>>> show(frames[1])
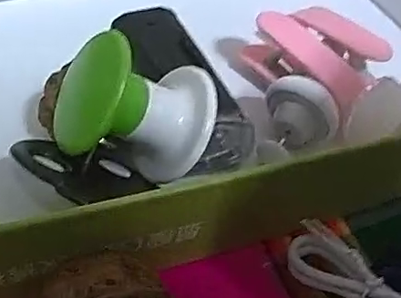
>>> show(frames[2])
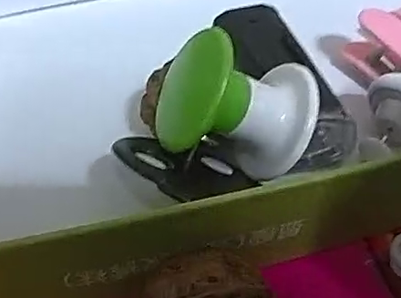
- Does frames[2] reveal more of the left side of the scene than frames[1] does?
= yes
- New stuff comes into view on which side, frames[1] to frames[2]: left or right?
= left
